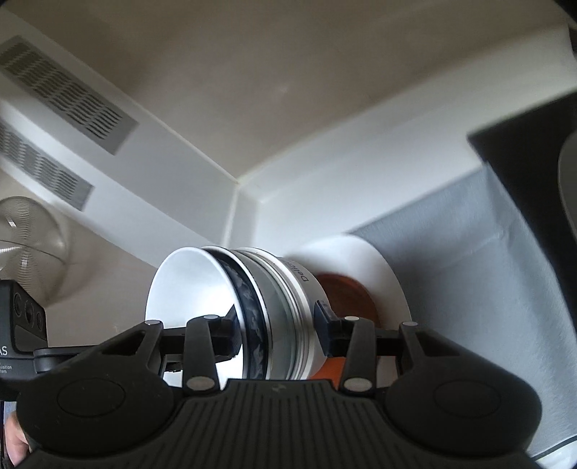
Looking at this photo, what's the depth of pixel (453, 182)?
Answer: Approximately 0.253 m
Between pixel (338, 338) and pixel (134, 147), which is further from where the shot was taken?
Answer: Pixel (134, 147)
What distance is pixel (355, 362) from the camera at?
Answer: Approximately 0.067 m
Determine whether pixel (185, 30) is located at a distance greater than 0.4 m from the camera. Reply YES or NO.
Answer: NO
Estimate the distance from the camera to pixel (283, 253).
Answer: Approximately 0.393 m
In the actual world, pixel (283, 253) is how far from pixel (453, 182)?
Answer: Approximately 0.251 m
Determine whether pixel (293, 153) is positioned at a distance of less than 0.8 m from the camera. Reply YES or NO.
Answer: YES
